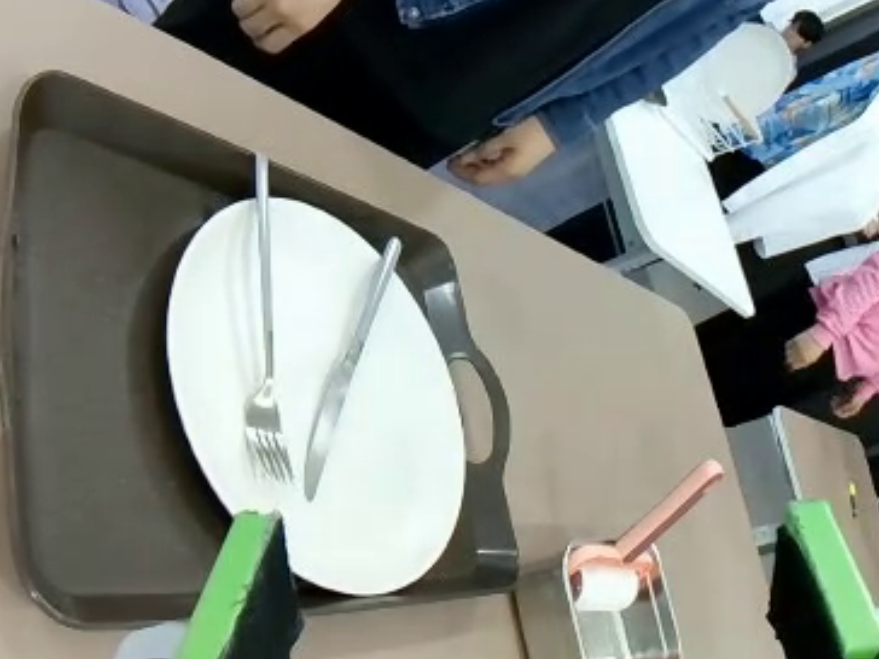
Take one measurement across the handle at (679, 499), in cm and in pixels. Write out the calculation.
Real size ≈ 10.5 cm
Opposite edges: (621, 554), (718, 463)
Size in the image = √((718 - 621)² + (554 - 463)²) = 133 px
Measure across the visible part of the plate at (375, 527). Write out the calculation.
Real size ≈ 25.2 cm
Opposite edges: (222, 210), (409, 584)
Size in the image = √((409 - 222)² + (584 - 210)²) = 418 px
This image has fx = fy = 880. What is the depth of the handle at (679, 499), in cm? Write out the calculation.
Distance from the camera = focal length · real size / size in the image = 880 · 10.5 / 133 = 69.5 cm
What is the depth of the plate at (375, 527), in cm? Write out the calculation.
Distance from the camera = focal length · real size / size in the image = 880 · 25.2 / 418 = 53.1 cm
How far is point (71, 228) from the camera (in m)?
0.421
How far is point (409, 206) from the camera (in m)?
0.735
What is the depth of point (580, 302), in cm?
97.2
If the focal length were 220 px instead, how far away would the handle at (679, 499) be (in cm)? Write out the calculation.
Distance from the camera = focal length · real size / size in the image = 220 · 10.5 / 133 = 17.4 cm
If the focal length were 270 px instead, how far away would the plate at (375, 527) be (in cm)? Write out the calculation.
Distance from the camera = focal length · real size / size in the image = 270 · 25.2 / 418 = 16.3 cm
